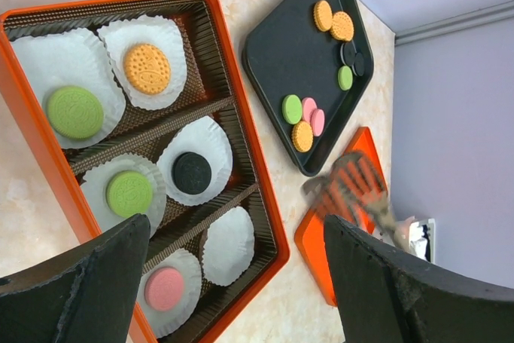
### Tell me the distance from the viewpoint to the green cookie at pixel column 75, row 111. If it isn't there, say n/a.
26.8 cm

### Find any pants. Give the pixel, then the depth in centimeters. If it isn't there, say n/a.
n/a

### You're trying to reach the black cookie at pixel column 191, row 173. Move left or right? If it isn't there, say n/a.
Left

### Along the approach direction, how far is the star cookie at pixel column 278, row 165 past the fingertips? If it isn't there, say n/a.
n/a

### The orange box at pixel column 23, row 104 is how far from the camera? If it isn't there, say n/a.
21.4 cm

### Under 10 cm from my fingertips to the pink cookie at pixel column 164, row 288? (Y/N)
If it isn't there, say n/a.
N

